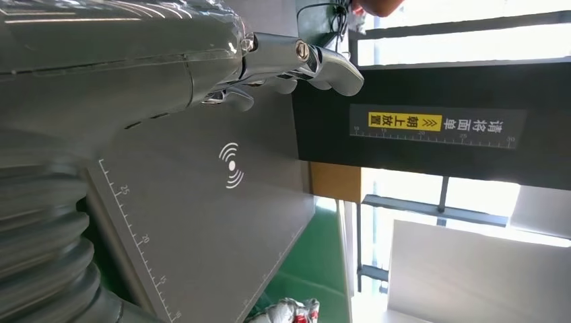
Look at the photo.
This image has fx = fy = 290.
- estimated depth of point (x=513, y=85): 316mm.
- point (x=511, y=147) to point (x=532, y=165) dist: 30mm.
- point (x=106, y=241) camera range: 220mm.
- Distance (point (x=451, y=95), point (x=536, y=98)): 81mm.
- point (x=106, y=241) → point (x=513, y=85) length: 424mm.
